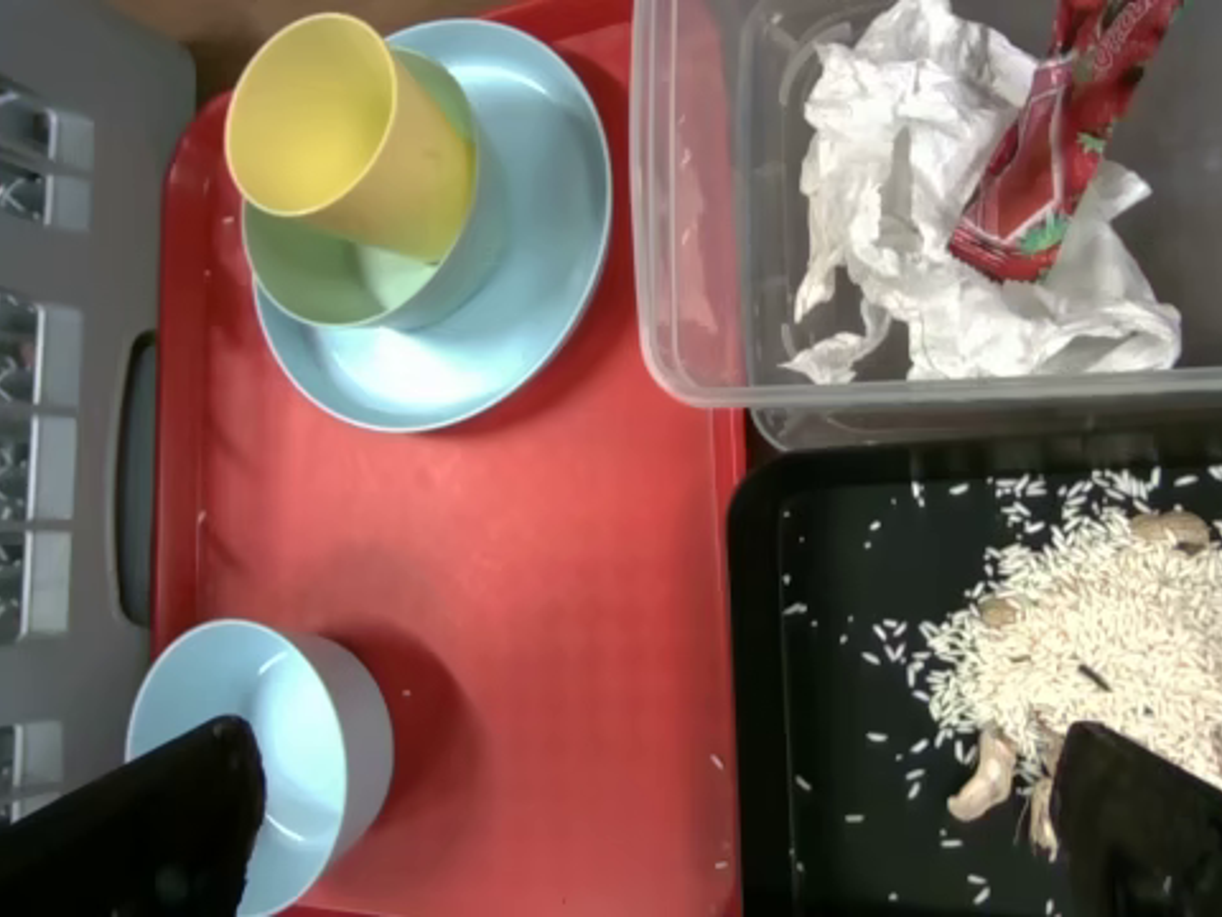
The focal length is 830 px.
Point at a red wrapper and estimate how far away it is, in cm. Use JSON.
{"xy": [1047, 151], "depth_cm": 25.0}
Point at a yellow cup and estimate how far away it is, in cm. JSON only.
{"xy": [352, 141], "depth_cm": 31.3}
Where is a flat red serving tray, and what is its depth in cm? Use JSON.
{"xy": [538, 587], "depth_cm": 34.3}
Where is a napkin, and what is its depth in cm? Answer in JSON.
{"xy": [920, 202], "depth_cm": 26.4}
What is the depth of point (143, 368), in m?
0.41
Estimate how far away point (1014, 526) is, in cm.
28.5
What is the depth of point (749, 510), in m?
0.30
